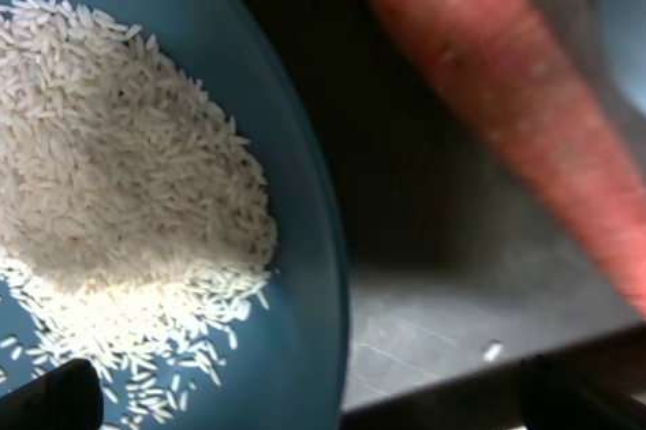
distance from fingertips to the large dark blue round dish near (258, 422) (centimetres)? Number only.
4.4
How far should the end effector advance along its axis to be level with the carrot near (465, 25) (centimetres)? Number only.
3.4
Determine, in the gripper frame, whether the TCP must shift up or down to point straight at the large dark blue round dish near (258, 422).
down
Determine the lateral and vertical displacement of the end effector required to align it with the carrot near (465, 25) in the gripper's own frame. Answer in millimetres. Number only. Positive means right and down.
+35, -69
